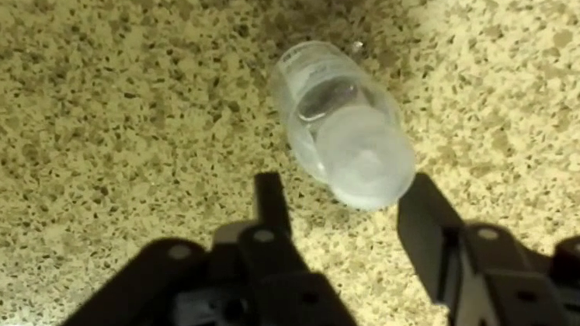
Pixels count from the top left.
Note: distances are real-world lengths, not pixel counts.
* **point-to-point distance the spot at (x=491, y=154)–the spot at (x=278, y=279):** 0.182 m.
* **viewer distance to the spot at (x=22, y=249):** 0.250 m.
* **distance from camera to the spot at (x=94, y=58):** 0.225 m.
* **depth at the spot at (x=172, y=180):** 0.247 m.
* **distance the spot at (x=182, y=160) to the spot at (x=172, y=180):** 0.010 m.
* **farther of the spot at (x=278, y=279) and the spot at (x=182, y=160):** The spot at (x=182, y=160).
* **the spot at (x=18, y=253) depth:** 0.251 m.
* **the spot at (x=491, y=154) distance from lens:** 0.260 m.
